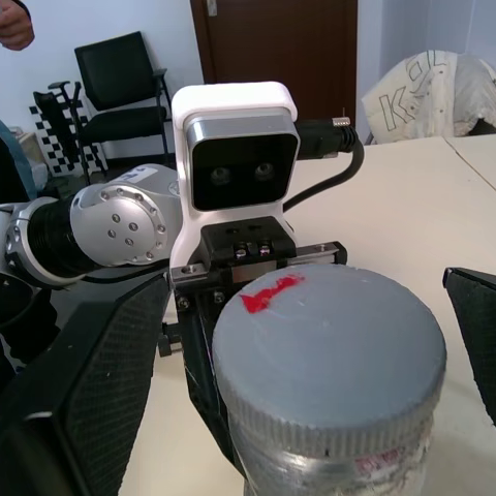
breadth of the grey ribbed lid = 4 centimeters
the grey ribbed lid distance from viewpoint = 8 centimeters
